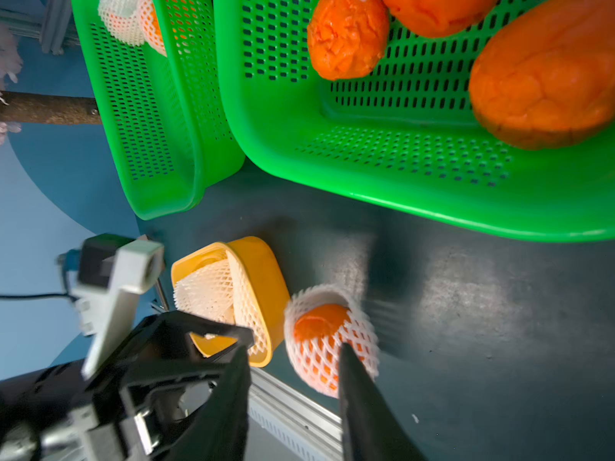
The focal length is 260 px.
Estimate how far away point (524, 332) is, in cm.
19.9
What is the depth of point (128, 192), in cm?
42.6
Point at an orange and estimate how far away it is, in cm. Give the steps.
Location: (350, 24)
Opposite edges: (308, 40), (387, 40)
Size in pixels = 387 - 308 = 79 px
True size ~ 5.7 cm
Depth = focal length * true size / size in pixels = 260 * 5.7 / 79 = 18.8 cm
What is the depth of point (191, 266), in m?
0.434
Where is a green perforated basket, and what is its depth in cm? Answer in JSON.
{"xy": [381, 138], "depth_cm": 19.3}
